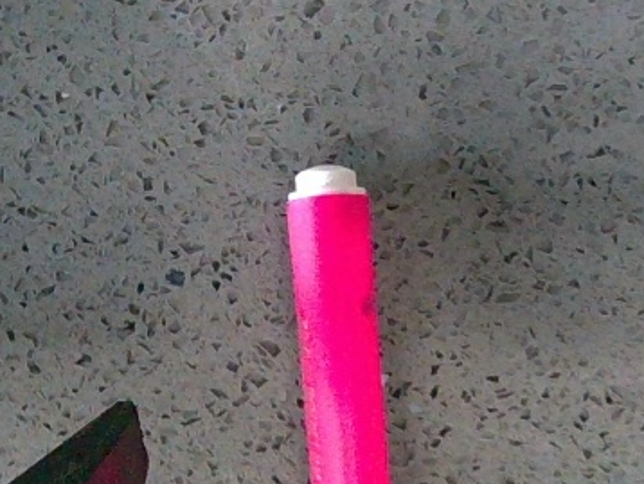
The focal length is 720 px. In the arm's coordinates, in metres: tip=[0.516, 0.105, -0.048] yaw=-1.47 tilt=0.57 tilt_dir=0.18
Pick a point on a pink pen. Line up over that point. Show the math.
Pink pen: pixel (331, 243)
Spot straight below the gripper: (414, 388)
Offset right in the picture ~ -0.016 m
Offset up in the picture ~ 0.028 m
Picture right, in the arm's axes = (cos(yaw), sin(yaw)) = (cos(-1.47), sin(-1.47)) = (0.101, -0.995)
Picture up, in the arm's axes = (-sin(yaw), cos(yaw)) = (0.995, 0.101)
Move = offset right * picture right + offset up * picture up = -0.016 * (0.101, -0.995) + 0.028 * (0.995, 0.101) = (0.026, 0.019) m
New position = tip + move = (0.516, 0.105) + (0.026, 0.019) = (0.542, 0.124) m
Length of the move = sqrt(0.026**2 + 0.019**2) = 0.032 m
Lined up already (within 0.02 m)? 0.032 >= 0.02, so no
